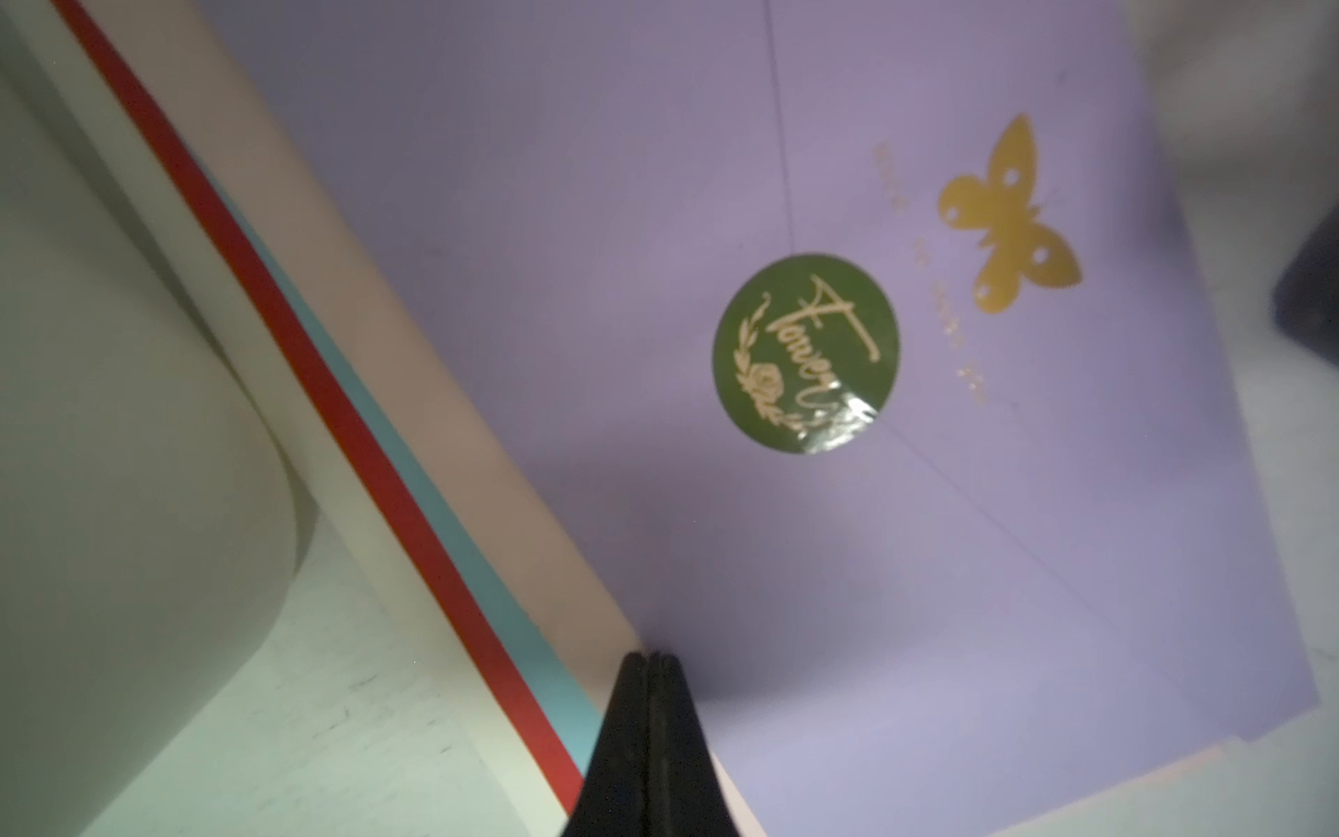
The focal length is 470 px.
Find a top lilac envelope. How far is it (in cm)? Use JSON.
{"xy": [724, 544], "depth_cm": 9.3}
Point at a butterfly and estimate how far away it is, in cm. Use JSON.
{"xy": [1010, 217], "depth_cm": 7.3}
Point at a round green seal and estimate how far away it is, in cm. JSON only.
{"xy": [803, 356], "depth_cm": 8.2}
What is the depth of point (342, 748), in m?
0.111
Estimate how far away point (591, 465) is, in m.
0.091
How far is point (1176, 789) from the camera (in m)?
0.096
